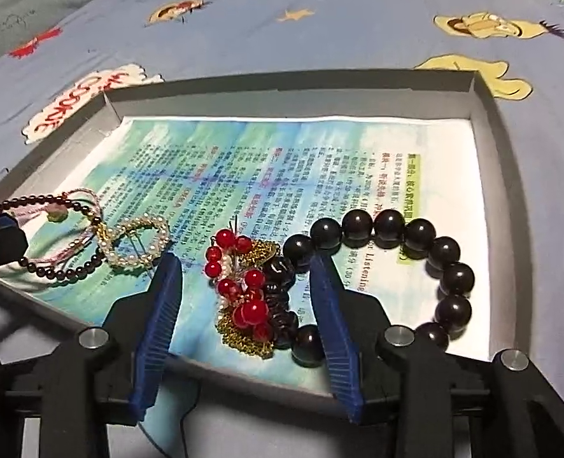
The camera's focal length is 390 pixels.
From the surface at 472,154, how far is the surface at 345,323 (meters)? Return JSON. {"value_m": 0.157}
Give me the depth of the surface at 472,154. Give it in meters. Return JSON. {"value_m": 0.202}
the depth at the surface at 511,299 (meters)? Return JSON. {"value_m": 0.123}
From the camera, how far is the surface at 486,14 (meters)? Return JSON. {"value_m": 0.357}
The surface at 111,93 farther than the surface at 397,261 by (meters)? Return JSON. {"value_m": 0.127}
depth check: the surface at 345,323 vs the surface at 205,333, which is farther
Return JSON. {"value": "surface at 205,333"}
